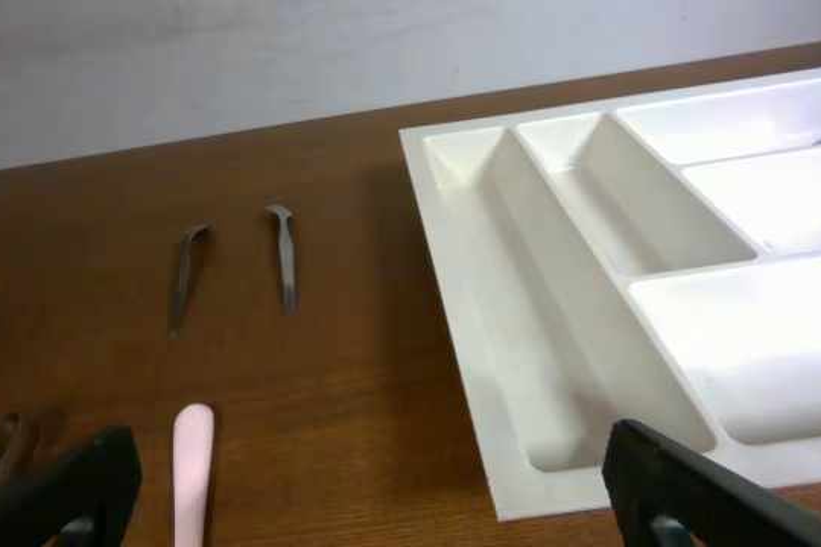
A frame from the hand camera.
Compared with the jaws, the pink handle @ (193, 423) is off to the left.
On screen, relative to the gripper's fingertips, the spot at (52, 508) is lower.
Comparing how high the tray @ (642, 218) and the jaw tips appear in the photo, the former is higher.
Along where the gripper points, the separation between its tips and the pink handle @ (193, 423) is 13.8 cm.
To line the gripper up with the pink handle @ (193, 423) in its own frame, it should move 10.1 cm to the left and 12.2 cm down.
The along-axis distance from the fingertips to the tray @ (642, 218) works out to 26.9 cm.
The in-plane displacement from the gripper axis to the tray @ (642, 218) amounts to 19.4 cm to the right and 4.8 cm down.
